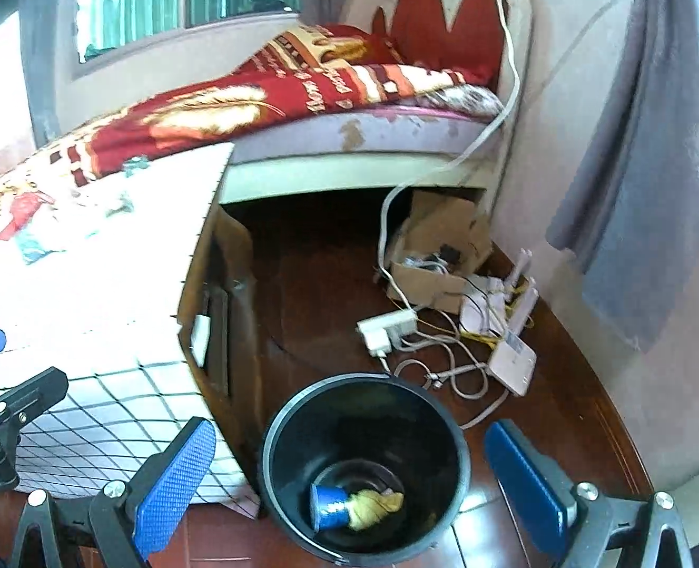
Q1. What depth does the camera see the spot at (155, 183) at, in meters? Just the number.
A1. 0.442

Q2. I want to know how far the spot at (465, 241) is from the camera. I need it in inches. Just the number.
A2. 37.6

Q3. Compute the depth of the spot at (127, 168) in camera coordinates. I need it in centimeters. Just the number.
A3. 38.0

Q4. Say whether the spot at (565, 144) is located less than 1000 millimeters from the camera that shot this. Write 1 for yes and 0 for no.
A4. 1

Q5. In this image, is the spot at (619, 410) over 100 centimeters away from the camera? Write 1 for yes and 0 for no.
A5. 0

